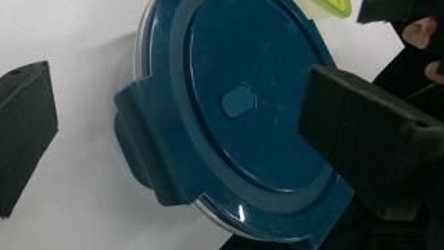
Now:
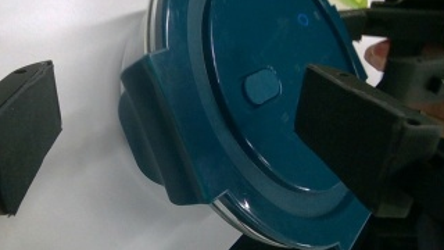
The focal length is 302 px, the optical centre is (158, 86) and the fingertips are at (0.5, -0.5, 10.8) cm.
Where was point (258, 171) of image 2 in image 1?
[235, 175]
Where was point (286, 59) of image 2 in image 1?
[261, 74]
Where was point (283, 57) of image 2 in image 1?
[259, 73]
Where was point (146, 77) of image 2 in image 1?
[134, 100]
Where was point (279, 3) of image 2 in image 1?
[256, 24]
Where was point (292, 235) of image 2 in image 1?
[266, 229]
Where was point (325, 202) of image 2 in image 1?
[300, 200]
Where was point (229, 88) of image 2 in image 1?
[207, 105]
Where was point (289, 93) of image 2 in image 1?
[264, 106]
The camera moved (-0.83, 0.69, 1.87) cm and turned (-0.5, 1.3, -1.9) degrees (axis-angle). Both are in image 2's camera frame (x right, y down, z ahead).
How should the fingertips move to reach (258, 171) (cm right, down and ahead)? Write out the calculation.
In image 1: (235, 175)
Lens distortion: small
With the camera's turn undone = (235, 175) rotated by (0.5, -1.3, 1.9) degrees = (225, 174)
Shift in x = 225 - 258 = -33 px
Pixels from centre = 225 - 158 = 67 px
Depth = (focal length * move right - pixels from centre * move ahead) / shift = (302 * (-0.83) - 67 * 1.87) / (-33) = (-250.66 - 125.29) / (-33) = -375.95 / (-33) = 11.4 cm
Right of the camera = (x - centre x) * depth / focal length = (258 - 158) * 11.4 / 302 = 3.8 cm
Down from the camera = (y - centre y) * depth / focal length = (171 - 86) * 11.4 / 302 = 3.2 cm
From the fingertips = (right, down, depth) - fingertips = (3.8, 3.2, 11.4) - (0.5, -0.5, 10.8) = (3.3, 3.7, 0.6) cm
Between the fingers? no
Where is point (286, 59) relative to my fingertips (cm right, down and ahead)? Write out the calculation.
In image 1: (261, 74)
Lens distortion: small
With the camera's turn undone = (261, 74) rotated by (0.5, -1.3, 1.9) degrees = (254, 75)
Shift in x = 254 - 286 = -32 px
Pixels from centre = 254 - 158 = 96 px
Depth = (focal length * move right - pixels from centre * move ahead) / shift = (302 * (-0.83) - 96 * 1.87) / (-32) = (-250.66 - 179.52) / (-32) = -430.18 / (-32) = 13.4 cm
Right of the camera = (x - centre x) * depth / focal length = (286 - 158) * 13.4 / 302 = 5.7 cm
Down from the camera = (y - centre y) * depth / focal length = (59 - 86) * 13.4 / 302 = -1.2 cm
From the fingertips = (right, down, depth) - fingertips = (5.7, -1.2, 13.4) - (0.5, -0.5, 10.8) = (5.2, -0.7, 2.6) cm
Between the fingers? no
